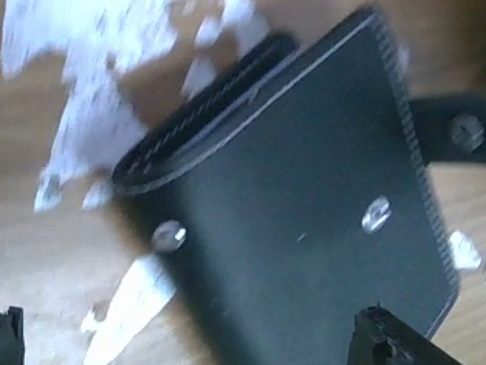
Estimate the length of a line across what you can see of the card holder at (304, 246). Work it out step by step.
Actual size ≈ 9.4 cm
Edges: (201, 330), (484, 101)
Size in pixels = sqrt((484 - 201)^2 + (330 - 101)^2) = 364 px
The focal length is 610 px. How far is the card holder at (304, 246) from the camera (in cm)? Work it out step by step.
Distance = focal length * actual size / size in pixels = 610 * 9.4 / 364 = 15.8 cm
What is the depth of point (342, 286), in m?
0.159
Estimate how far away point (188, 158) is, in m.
0.127
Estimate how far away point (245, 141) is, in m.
0.134
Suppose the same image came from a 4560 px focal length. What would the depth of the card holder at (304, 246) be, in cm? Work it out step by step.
Distance = focal length * actual size / size in pixels = 4560 * 9.4 / 364 = 117.8 cm
